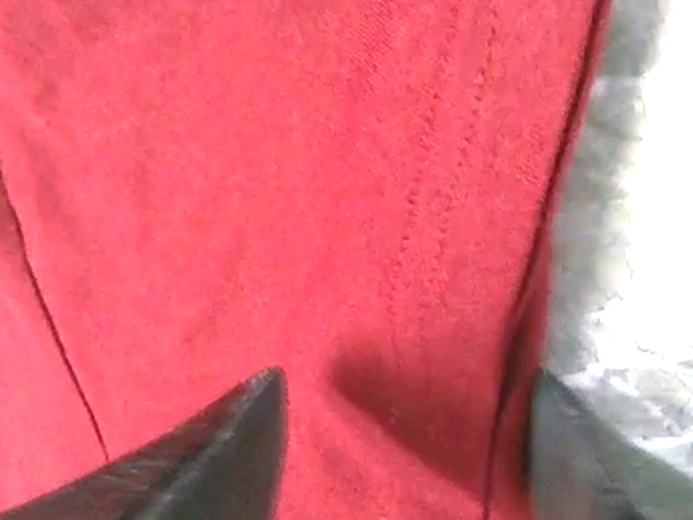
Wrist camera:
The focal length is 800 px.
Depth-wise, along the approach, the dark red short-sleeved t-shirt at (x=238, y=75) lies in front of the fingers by 1.9 inches.
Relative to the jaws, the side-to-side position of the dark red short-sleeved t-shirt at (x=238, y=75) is 1.3 inches to the left.
